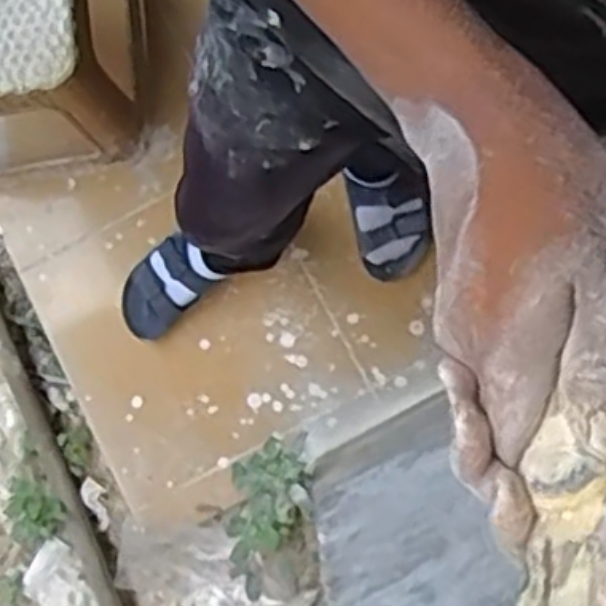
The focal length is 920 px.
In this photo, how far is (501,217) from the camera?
1.050 feet

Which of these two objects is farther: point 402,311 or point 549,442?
point 402,311

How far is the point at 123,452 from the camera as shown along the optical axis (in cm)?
136.1

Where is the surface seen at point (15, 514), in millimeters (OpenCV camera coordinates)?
(-425, 310, 1354)

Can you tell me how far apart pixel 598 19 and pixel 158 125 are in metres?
1.048

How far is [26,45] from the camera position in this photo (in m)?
1.047

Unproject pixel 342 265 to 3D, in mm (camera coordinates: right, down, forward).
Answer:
(53, -57, 1362)

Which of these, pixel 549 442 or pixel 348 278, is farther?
pixel 348 278

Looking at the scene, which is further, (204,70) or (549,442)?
(204,70)

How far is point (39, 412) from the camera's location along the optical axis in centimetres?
135.7

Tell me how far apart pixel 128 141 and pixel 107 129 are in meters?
0.090

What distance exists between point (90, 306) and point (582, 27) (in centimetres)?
108.0

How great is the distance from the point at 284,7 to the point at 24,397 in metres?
0.944

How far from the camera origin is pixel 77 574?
1388mm

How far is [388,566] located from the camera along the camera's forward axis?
64.9 cm

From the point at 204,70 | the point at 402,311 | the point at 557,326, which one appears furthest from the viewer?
the point at 402,311

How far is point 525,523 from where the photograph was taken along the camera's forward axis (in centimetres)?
31.7

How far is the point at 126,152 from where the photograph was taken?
1.336 meters

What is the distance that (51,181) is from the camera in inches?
53.30

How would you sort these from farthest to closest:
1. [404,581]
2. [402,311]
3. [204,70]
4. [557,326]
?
[402,311], [204,70], [404,581], [557,326]

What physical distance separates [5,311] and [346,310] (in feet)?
1.719

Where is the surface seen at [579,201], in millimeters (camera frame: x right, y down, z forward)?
(87, -34, 311)

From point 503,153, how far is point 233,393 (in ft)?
3.501
